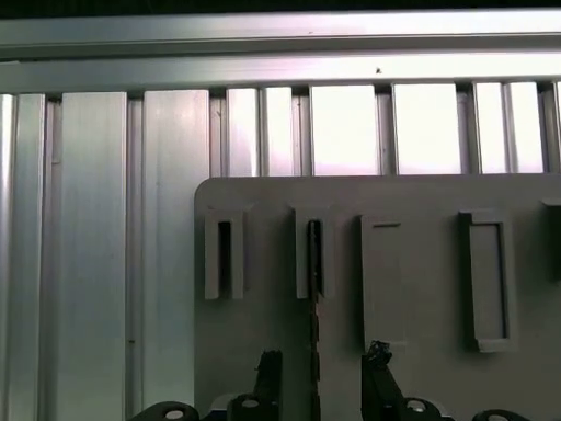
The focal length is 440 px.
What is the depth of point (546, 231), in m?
0.196
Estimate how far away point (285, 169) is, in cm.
20.2
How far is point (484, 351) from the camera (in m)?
0.180
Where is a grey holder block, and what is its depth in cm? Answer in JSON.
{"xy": [487, 230], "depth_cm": 18.7}
